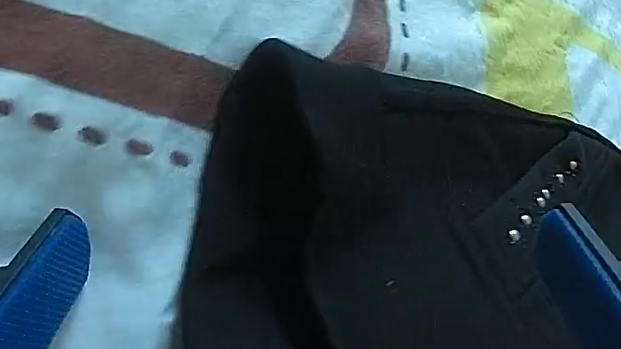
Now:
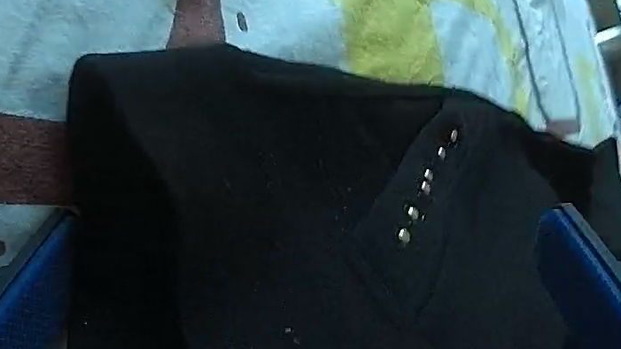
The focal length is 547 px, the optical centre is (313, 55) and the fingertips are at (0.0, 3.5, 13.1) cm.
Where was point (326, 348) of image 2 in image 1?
[434, 302]
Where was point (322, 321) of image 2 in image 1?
[428, 287]
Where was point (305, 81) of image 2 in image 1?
[434, 96]
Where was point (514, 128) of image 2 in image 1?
out of view
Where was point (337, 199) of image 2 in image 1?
[457, 196]
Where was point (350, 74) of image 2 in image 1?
[483, 95]
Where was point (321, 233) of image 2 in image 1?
[439, 219]
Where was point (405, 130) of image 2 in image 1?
[528, 150]
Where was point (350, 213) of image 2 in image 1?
[468, 209]
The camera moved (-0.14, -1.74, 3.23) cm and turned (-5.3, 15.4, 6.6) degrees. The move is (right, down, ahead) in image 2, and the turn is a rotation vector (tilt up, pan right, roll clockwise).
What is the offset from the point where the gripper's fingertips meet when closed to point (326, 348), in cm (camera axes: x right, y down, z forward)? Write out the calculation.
In image 1: (434, 302)
Lens distortion: too large to triangulate
Depth by eye ≈ 12.7 cm
Right of the camera ≈ 0.3 cm
Down from the camera ≈ 7.6 cm
From the fingertips = (right, down, depth) - fingertips = (0.3, 7.6, 12.7) - (0.0, 3.5, 13.1) = (0.3, 4.1, -0.4) cm
Is that point where the fingertips would close? no
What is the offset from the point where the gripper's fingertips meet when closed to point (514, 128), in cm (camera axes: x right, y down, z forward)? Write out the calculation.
In image 1: out of view, so can't triangulate
Depth by eye ≈ 29.8 cm
Right of the camera ≈ 11.6 cm
Down from the camera ≈ 4.2 cm
From the fingertips = (right, down, depth) - fingertips = (11.6, 4.2, 29.8) - (0.0, 3.5, 13.1) = (11.6, 0.7, 16.7) cm
Is that point where the fingertips would close? no
